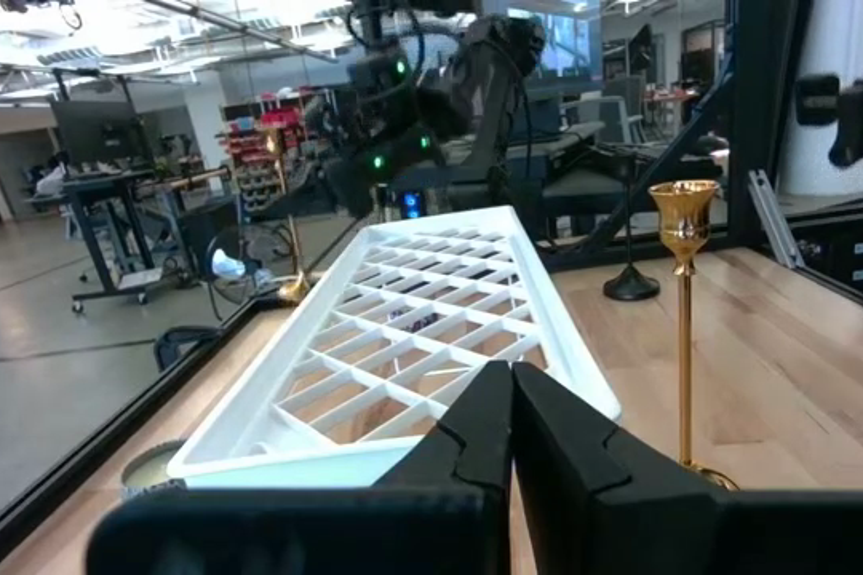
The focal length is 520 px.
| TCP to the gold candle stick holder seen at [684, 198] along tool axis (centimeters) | 15.0 |
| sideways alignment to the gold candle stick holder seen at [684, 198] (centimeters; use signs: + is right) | 9.5 |
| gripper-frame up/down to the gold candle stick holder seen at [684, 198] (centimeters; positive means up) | 1.4 |
